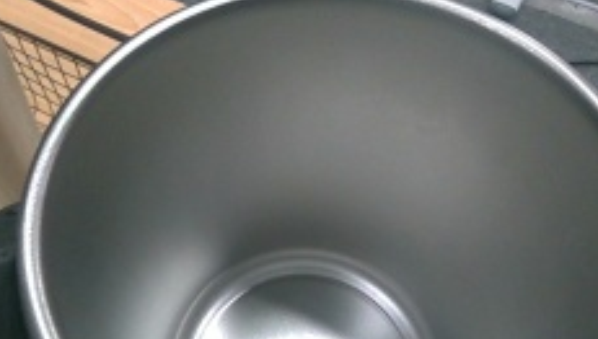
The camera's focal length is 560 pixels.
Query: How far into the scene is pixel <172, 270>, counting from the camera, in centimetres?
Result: 10.0
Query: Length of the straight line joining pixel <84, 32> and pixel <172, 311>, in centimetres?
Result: 35.1
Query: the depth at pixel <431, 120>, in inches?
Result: 3.8
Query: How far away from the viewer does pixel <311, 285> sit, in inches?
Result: 4.9
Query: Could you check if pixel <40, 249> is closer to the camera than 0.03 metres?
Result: No
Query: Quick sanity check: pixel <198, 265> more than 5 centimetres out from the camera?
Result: Yes
